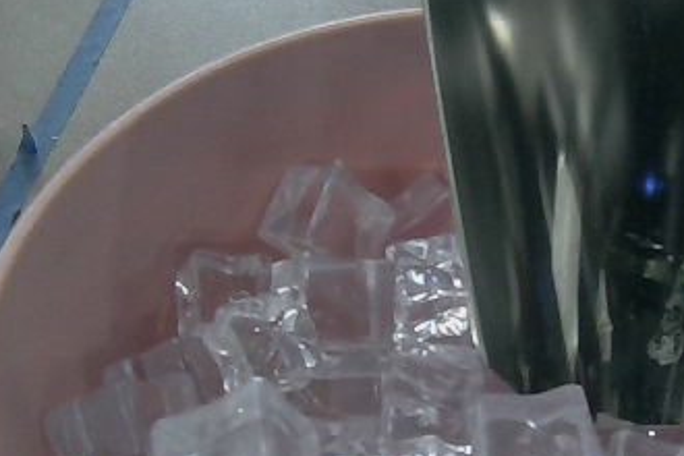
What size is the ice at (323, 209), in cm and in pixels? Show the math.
Actual size: about 3.0 cm
Edges: (269, 206), (395, 214)
Apparent size = sqrt((395 - 269)^2 + (214 - 206)^2) = 126 px
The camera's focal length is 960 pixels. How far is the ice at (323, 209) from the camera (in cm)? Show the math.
Distance = focal length * actual size / apparent size = 960 * 3.0 / 126 = 22.9 cm
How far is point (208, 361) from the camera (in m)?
0.203
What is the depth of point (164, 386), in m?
0.195
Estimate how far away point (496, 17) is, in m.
0.166
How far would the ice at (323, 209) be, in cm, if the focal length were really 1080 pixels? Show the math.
Distance = focal length * actual size / apparent size = 1080 * 3.0 / 126 = 25.7 cm
